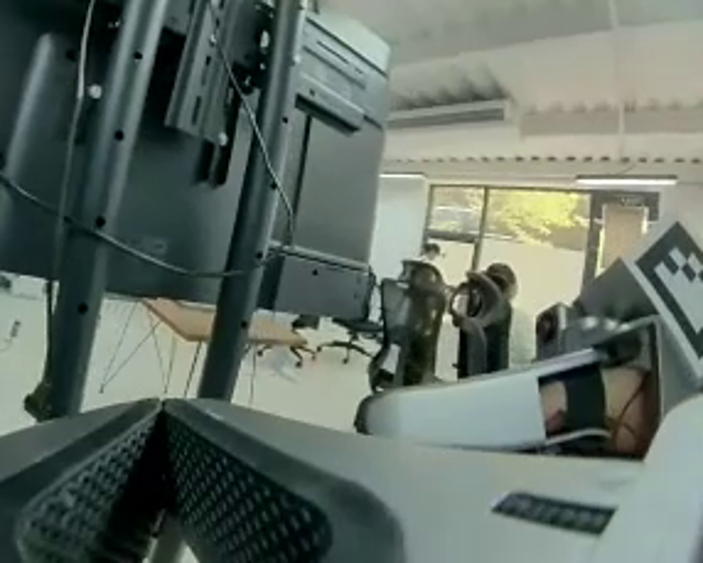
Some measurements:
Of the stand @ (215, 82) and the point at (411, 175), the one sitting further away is the point at (411, 175).
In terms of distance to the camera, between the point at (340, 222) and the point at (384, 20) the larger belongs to the point at (384, 20).
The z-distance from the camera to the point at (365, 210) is 87.7 cm.
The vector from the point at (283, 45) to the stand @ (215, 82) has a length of 11.7 cm.
